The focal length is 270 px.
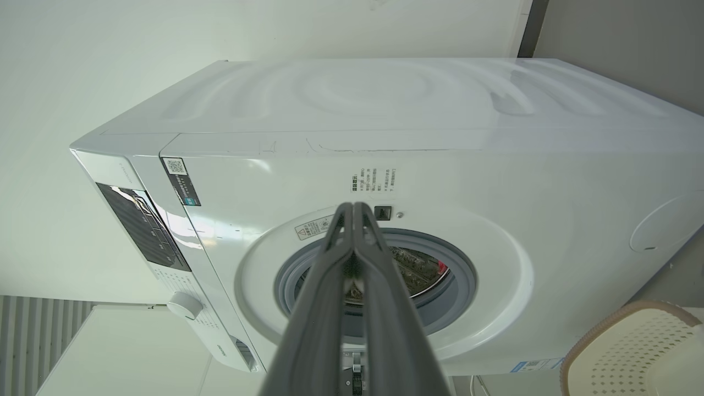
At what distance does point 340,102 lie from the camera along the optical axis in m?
0.40

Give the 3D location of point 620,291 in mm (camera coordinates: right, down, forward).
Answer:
(454, 163, 432)

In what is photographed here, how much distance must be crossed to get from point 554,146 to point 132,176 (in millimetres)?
463

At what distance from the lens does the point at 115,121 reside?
0.34 metres

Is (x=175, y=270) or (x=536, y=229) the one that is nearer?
(x=536, y=229)

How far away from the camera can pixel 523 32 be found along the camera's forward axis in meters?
0.73

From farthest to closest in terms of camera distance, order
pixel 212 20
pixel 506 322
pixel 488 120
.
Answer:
pixel 212 20, pixel 506 322, pixel 488 120

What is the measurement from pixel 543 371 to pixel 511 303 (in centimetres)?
43.6

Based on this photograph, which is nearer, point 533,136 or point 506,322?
point 533,136

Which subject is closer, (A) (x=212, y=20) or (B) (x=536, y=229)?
(B) (x=536, y=229)

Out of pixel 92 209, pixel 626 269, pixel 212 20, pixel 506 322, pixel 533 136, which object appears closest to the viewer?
pixel 533 136

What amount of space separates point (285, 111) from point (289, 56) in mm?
492

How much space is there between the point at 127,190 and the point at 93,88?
2.576ft

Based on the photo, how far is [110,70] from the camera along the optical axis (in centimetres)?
77.2

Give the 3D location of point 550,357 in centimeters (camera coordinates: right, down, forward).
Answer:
(45.4, 37.0, 58.9)

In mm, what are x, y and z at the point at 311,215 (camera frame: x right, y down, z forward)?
(-51, 28, 351)

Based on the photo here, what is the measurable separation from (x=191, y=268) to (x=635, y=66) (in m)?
0.84

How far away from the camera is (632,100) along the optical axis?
1.349ft

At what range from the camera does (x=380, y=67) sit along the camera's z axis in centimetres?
59.7

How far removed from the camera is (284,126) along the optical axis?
327 mm

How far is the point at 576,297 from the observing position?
440 mm

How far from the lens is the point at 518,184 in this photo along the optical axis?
0.988 feet

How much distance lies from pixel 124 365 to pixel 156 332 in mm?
176
